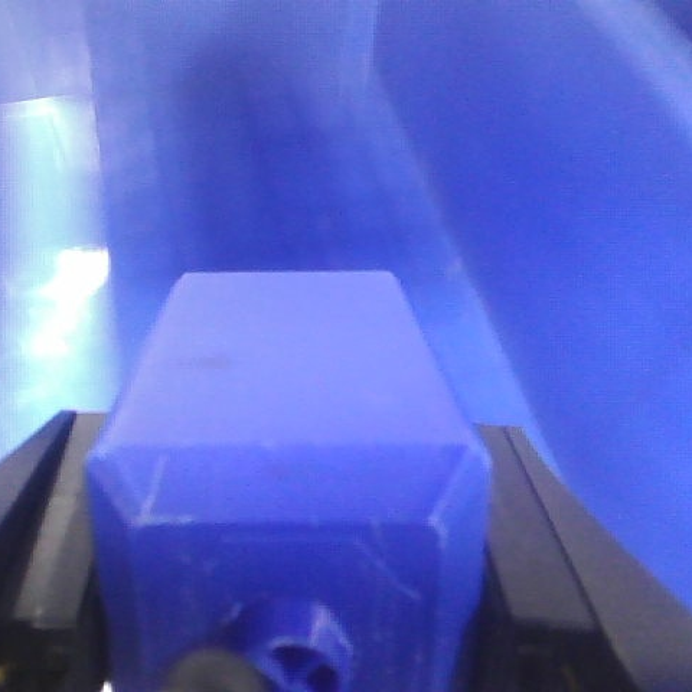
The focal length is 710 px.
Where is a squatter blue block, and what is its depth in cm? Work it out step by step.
Location: (289, 467)
Edges: (90, 482), (486, 482)
Size in pixels = 486 - 90 = 396 px
Actual size ≈ 4.1 cm
Distance = focal length × actual size / size in pixels = 710 × 4.1 / 396 = 7.4 cm
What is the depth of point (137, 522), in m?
0.071
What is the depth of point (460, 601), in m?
0.076
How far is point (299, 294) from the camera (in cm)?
11.1
